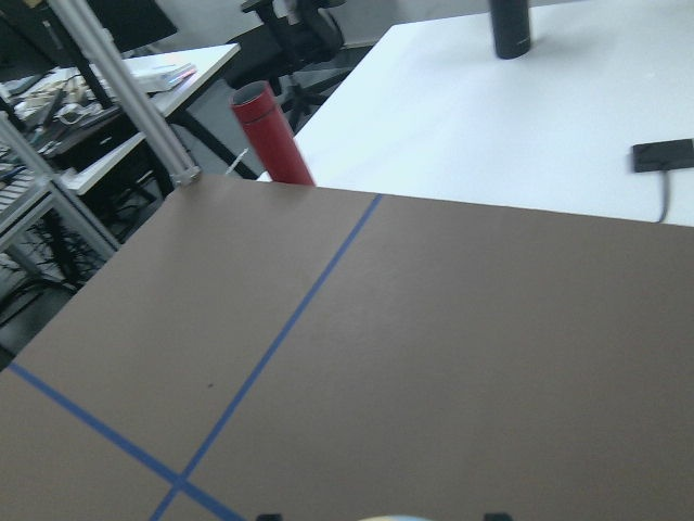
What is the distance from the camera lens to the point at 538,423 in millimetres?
401

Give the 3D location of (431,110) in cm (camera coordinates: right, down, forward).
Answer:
(15.6, -28.3, 93.3)

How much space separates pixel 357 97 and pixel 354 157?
222 mm

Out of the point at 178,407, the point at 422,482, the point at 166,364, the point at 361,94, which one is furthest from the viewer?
the point at 361,94

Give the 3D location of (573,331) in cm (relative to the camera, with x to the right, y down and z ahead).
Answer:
(19.8, 6.0, 44.1)

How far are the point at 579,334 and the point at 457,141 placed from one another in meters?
0.484

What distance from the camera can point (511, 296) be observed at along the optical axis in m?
0.487

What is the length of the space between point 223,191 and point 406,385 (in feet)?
1.621

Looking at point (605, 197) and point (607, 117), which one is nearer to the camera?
point (605, 197)

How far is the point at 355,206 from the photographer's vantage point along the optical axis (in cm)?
66.8

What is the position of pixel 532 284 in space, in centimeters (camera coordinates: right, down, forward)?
(18.0, 2.2, 48.8)

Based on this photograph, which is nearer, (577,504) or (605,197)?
(577,504)

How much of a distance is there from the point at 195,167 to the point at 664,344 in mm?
749

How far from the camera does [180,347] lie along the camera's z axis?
612 millimetres

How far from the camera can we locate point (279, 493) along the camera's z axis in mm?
443

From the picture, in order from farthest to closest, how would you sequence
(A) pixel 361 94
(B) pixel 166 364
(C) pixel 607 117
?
(A) pixel 361 94, (C) pixel 607 117, (B) pixel 166 364

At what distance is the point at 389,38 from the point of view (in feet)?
3.963

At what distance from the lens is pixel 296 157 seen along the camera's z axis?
0.771m

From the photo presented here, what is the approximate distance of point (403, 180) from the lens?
82.0 cm

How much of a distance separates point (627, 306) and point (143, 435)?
1.633 feet

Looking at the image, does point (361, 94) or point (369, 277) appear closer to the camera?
point (369, 277)

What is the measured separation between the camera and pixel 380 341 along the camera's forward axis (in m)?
0.510

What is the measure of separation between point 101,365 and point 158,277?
0.474ft
